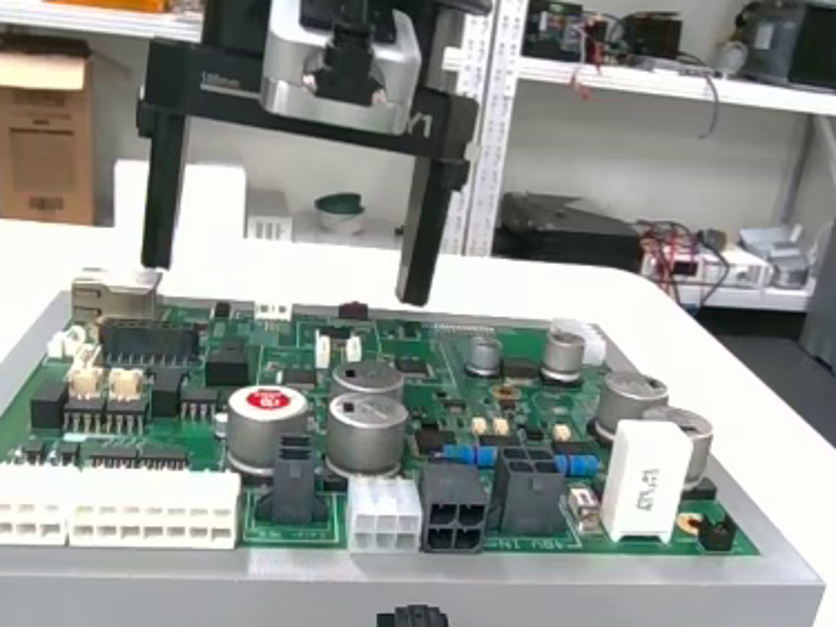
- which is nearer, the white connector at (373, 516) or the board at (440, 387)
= white connector
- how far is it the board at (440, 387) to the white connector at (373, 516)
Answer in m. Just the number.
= 0.093
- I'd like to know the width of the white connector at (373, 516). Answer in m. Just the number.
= 0.016
